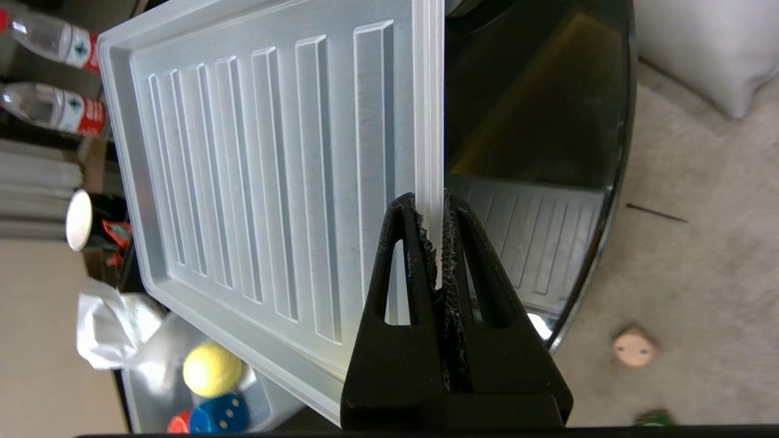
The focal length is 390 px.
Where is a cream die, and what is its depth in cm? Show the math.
Pixel: (635, 347)
Opposite edges: (621, 360), (647, 334)
Apparent span = sqrt((647 - 621)^2 + (360 - 334)^2) = 37 px
Actual span ≈ 5.6 cm
Distance from the camera = focal length * actual span / apparent span = 390 * 5.6 / 37 = 59.0 cm
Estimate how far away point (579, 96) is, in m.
0.295
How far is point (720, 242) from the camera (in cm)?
54.7
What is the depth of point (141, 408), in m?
0.531
